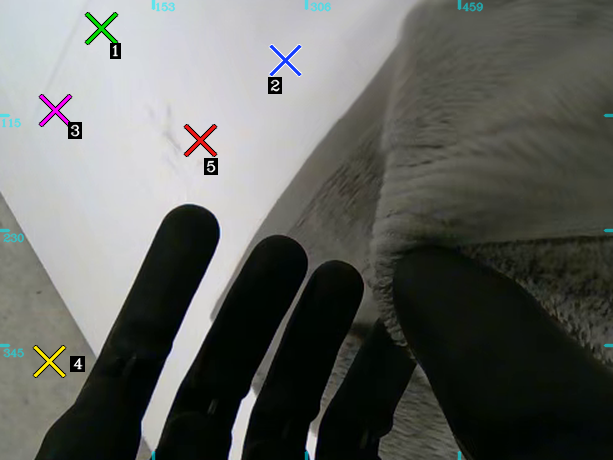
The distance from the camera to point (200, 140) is 0.323 meters.
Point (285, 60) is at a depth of 0.255 meters.
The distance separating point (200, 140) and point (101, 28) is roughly 0.116 meters.
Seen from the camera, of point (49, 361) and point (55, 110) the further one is point (49, 361).
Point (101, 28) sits 0.351 meters from the camera.
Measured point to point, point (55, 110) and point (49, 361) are 0.322 meters apart.
